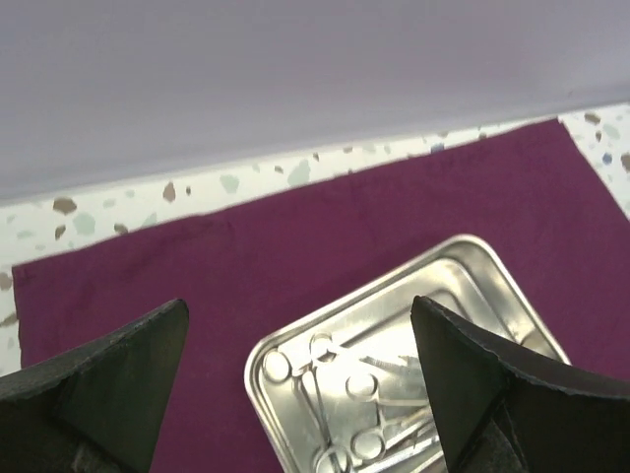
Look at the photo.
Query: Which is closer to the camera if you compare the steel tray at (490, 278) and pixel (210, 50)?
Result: pixel (210, 50)
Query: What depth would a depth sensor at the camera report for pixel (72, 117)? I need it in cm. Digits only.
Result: 30.4
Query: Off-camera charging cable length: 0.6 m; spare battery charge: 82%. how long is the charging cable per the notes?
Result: The charging cable is 0.6 m long.
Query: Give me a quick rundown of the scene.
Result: A shiny metal tray holding several slim metal tools with rounded ends sits on a dark maroon cloth. The cloth lies on a white speckled surface with a plain pale grey-purple area behind it. Two dark gripper fingers come in from the bottom left and right.
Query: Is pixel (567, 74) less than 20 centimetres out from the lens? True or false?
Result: false
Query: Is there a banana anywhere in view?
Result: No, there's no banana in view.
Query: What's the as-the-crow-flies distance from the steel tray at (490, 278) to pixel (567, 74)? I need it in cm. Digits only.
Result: 26.6
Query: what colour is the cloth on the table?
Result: Dark purple / maroon
